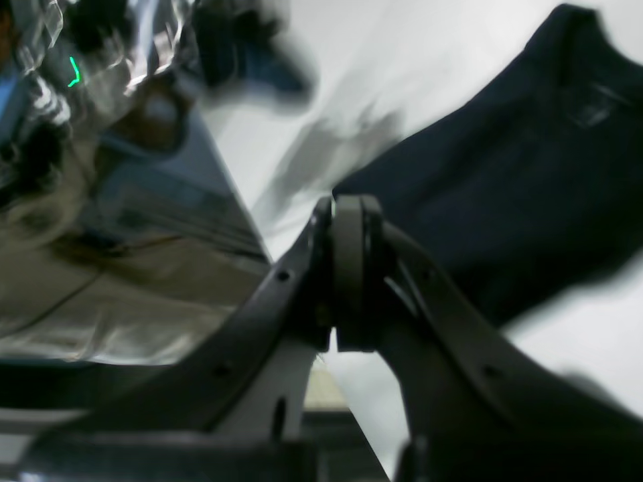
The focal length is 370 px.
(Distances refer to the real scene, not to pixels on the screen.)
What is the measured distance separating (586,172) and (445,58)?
0.619ft

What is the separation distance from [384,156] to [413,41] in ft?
0.469

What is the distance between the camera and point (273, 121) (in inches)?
22.16

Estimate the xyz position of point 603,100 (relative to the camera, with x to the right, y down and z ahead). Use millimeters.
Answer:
(197, -98, 238)

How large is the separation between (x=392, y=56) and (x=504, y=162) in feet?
0.693

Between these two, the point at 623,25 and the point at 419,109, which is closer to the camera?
the point at 623,25

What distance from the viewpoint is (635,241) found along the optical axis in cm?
20.3

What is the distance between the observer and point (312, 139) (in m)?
0.474

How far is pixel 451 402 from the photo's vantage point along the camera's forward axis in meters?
0.059

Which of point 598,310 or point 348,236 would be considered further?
point 598,310

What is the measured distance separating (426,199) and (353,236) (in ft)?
0.787

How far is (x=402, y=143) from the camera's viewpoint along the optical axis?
354 millimetres

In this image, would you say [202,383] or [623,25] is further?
[623,25]

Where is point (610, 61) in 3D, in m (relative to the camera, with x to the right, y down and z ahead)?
(0.205, -0.127, 0.241)

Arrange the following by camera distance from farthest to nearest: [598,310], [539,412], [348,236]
[598,310]
[348,236]
[539,412]

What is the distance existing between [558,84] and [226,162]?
50.0 cm

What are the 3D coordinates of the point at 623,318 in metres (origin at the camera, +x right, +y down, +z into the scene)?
(0.175, 0.045, 0.196)

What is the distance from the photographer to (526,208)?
0.840ft

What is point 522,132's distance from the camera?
27.4 centimetres

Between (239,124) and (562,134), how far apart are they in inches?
20.46

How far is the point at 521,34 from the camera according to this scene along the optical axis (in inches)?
11.83

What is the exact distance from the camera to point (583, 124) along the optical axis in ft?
0.804

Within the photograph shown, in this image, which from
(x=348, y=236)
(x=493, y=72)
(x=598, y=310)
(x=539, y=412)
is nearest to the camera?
(x=539, y=412)
